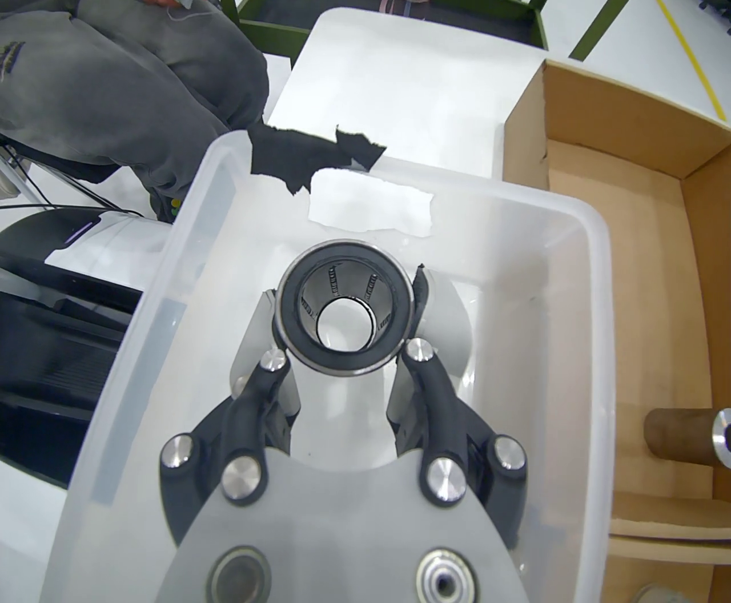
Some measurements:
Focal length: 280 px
- What depth would a depth sensor at the camera report for the point at 136,368?
[A] 2.3 in
[B] 1.3 in
[C] 0.8 in
[D] 4.1 in
- [D] 4.1 in
- Determine whether the point at 613,554 is positioned farther from the camera than the point at 434,74.
[A] No
[B] Yes
- [A] No
- Which is at less depth: the point at 89,274 or the point at 265,166?
[A] the point at 265,166
[B] the point at 89,274
- [A] the point at 265,166
- Distance of the point at 445,191 relative to the point at 89,274?
[A] 15.1 in
[B] 22.8 in
[C] 10.0 in
- [B] 22.8 in
- Range to the point at 445,191?
[A] 9.1 in
[B] 5.4 in
- [B] 5.4 in
- the camera and the point at 84,67 more than 30 in apart?
[A] Yes
[B] No
- [B] No
